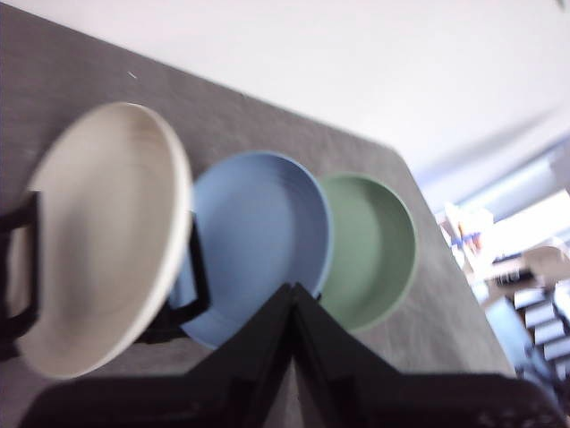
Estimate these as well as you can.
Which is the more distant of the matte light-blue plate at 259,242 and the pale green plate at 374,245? The pale green plate, I'd say.
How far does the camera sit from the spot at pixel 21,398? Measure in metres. Around 0.315m.
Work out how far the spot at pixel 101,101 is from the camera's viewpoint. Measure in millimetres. That's 513mm.
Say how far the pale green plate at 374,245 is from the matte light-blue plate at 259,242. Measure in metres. I'd say 0.152m.
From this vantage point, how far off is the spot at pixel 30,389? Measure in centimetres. Looks like 32.2cm.
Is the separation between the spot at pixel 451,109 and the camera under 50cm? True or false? False
